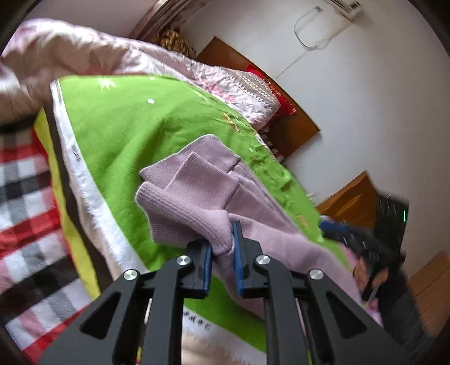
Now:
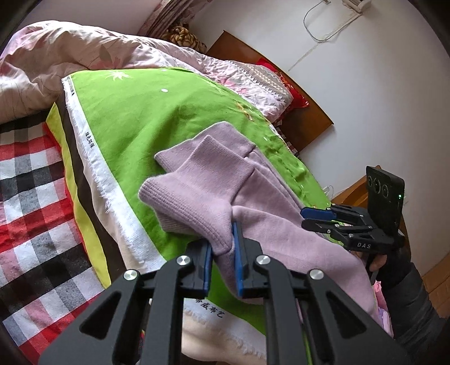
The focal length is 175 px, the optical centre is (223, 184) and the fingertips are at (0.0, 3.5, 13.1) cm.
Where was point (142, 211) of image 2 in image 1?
[129, 229]
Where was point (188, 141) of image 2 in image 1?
[173, 156]
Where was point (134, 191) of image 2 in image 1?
[120, 208]
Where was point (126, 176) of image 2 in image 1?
[112, 193]
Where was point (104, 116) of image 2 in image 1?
[90, 129]
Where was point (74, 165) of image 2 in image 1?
[61, 177]
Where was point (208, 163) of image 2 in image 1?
[193, 182]
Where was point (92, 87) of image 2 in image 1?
[80, 96]
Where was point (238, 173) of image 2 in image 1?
[222, 191]
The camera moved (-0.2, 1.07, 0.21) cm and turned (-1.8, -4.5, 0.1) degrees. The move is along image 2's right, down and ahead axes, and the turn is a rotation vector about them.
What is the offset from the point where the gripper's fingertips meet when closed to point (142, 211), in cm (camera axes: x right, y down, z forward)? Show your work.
Same point in image 1: (129, 229)
Lens distortion: too large to triangulate
Depth by eye ≈ 12.9 cm
Right of the camera ≈ -6.6 cm
Down from the camera ≈ 2.2 cm
From the fingertips = (right, down, depth) - fingertips = (-6.6, 2.2, 12.9) - (0.0, 3.5, 13.1) = (-6.6, -1.3, -0.2) cm
Between the fingers? no
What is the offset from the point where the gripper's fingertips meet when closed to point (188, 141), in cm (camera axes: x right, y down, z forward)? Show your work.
Same point in image 1: (173, 156)
Lens distortion: small
Without the rotation = (173, 156) rotated by (1.8, 4.5, -0.1) degrees = (187, 151)
Parallax in y = 151 - 141 = 10 px
Pixels from centre = 151 - 184 = -33 px
Depth = (focal length × move down - pixels from centre × move ahead) / parallax = (175 × 1.07 - (-33) × 0.21) / 10 = (187.25 - (-6.93)) / 10 = 194.18 / 10 = 19.4 cm
Right of the camera ≈ -4.1 cm
Down from the camera ≈ -4.9 cm
From the fingertips = (right, down, depth) - fingertips = (-4.1, -4.9, 19.4) - (0.0, 3.5, 13.1) = (-4.1, -8.4, 6.3) cm
Between the fingers? no
